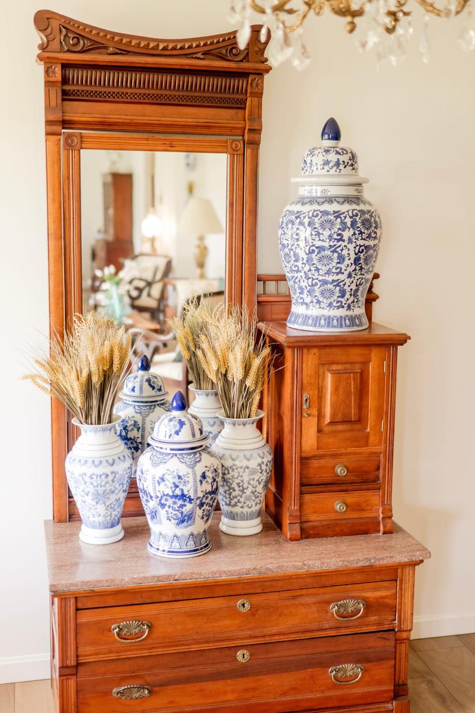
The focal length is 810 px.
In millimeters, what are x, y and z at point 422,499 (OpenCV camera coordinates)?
(681, 527, 2985)

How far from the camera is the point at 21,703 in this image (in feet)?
8.47

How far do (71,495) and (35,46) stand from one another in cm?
137

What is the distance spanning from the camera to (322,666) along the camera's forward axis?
238 centimetres

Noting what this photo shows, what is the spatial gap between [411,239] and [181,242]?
83 centimetres

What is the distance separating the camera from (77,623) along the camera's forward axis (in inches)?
86.0

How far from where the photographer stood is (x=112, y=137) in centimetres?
247

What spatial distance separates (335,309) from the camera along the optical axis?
242 cm

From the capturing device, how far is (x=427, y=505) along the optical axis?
2994 mm

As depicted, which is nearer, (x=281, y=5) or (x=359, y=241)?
(x=281, y=5)

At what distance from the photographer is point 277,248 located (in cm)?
269

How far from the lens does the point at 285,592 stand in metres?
2.32

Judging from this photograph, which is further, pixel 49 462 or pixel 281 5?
pixel 49 462

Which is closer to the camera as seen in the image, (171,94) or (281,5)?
(281,5)

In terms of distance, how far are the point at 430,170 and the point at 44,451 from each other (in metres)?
1.61

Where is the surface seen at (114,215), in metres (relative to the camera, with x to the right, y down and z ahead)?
(-0.37, -0.43, 2.48)

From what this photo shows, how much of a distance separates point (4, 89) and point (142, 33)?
0.45 metres

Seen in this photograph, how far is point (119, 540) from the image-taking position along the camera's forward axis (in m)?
2.42

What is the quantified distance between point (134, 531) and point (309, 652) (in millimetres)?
636

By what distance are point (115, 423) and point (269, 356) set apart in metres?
0.53

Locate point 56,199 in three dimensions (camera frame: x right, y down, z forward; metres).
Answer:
(-0.54, -0.47, 2.44)
